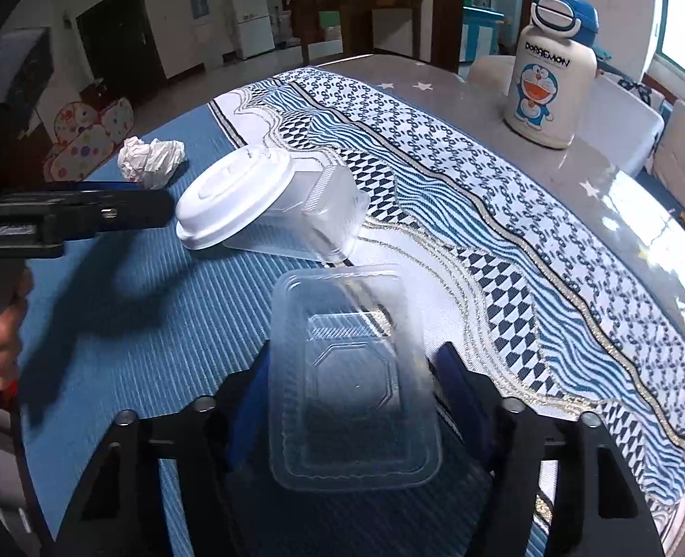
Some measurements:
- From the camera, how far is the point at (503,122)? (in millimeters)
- 250mm
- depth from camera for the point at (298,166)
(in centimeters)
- 21.2cm
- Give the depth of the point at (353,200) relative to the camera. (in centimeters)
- 16.5cm
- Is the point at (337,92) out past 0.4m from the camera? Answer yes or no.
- No
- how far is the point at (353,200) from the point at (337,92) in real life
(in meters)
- 0.207m
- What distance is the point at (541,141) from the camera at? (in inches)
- 8.5in
